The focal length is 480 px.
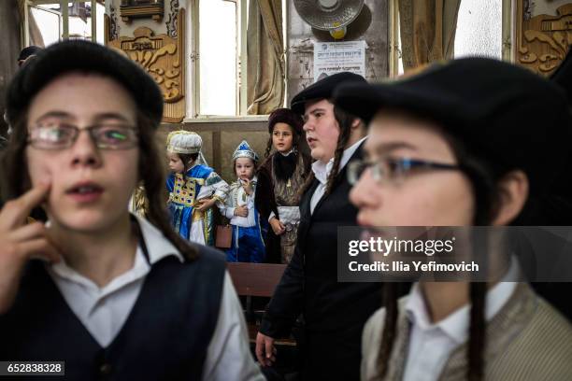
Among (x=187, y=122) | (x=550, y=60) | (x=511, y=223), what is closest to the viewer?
(x=511, y=223)

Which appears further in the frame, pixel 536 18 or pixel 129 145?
pixel 536 18

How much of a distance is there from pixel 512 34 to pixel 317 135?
491 cm

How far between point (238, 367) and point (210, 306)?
0.56 feet

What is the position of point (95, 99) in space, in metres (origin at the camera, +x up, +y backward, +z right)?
(0.20, -1.07, -0.42)

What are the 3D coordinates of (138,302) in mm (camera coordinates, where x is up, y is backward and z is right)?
(-255, -1093, -335)

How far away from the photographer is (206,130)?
670 cm

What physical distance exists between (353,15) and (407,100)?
5438mm

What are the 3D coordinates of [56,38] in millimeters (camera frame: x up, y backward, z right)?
(2532, -7996, -3826)

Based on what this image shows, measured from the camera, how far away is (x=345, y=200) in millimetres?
2035

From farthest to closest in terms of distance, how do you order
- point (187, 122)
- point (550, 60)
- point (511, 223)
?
point (187, 122) > point (550, 60) > point (511, 223)

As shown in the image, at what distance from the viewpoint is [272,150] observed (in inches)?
245

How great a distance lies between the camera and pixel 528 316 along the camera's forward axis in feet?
2.82

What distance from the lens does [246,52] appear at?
6754 mm

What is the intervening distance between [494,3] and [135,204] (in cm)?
510

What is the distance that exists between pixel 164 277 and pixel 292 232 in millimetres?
3848

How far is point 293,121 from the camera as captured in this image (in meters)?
5.06

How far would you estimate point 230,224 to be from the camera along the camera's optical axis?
538cm

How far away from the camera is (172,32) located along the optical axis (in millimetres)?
6836

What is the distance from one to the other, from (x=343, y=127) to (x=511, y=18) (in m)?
4.96

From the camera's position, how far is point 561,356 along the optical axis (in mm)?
825

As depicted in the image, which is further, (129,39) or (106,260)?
(129,39)

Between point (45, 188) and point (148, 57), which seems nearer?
point (45, 188)
